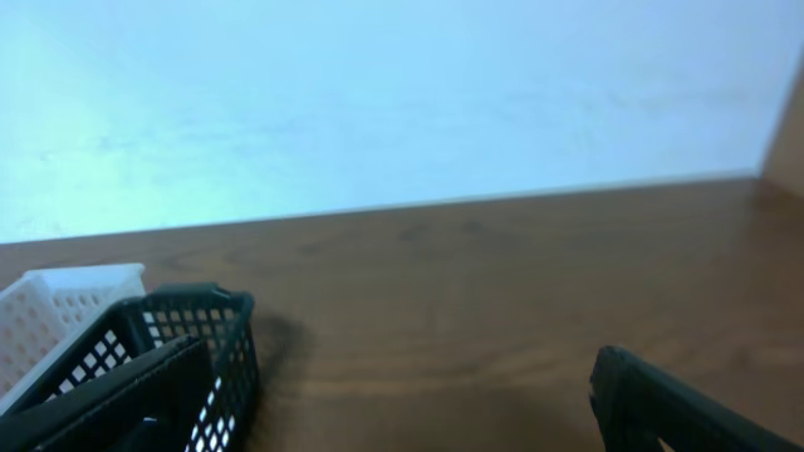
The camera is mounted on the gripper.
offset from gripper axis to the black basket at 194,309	left by 172 millimeters / down by 134 millimeters
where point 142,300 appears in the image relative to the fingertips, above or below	above
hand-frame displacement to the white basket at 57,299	left by 334 millimeters / down by 159 millimeters / forward by 253 millimeters
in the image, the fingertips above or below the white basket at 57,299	below
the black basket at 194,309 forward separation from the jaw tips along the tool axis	205 millimeters
